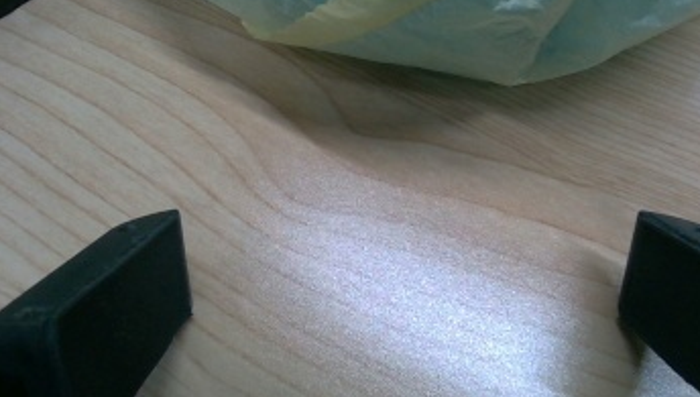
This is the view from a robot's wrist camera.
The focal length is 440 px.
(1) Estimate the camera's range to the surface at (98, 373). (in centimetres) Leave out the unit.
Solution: 6.2
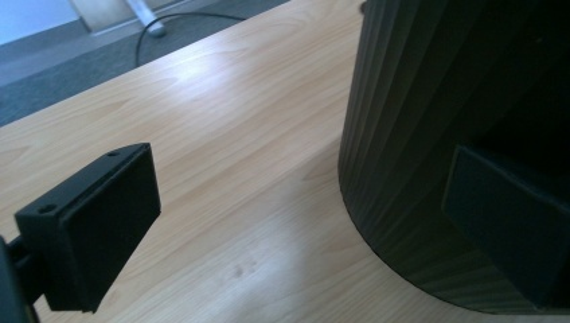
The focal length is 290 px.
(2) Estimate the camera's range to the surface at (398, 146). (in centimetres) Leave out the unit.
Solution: 12.8
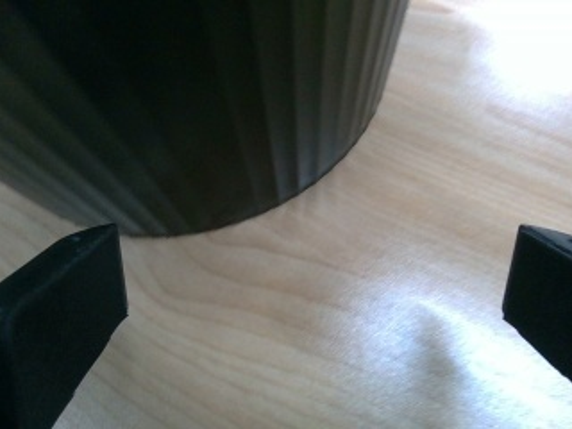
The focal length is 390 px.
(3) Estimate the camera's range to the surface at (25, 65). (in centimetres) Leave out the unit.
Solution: 6.8
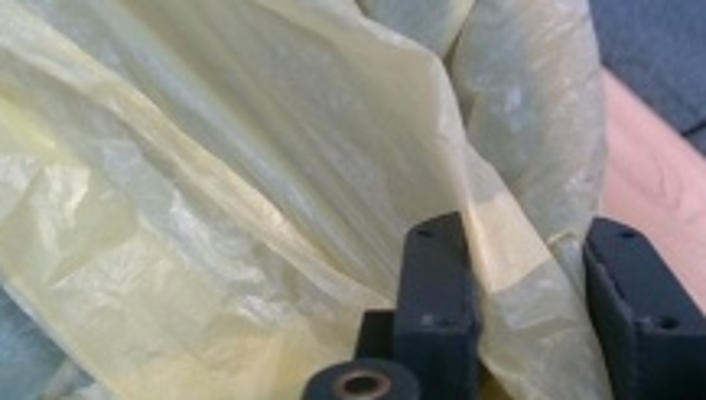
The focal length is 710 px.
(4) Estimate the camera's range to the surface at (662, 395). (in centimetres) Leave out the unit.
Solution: 7.3
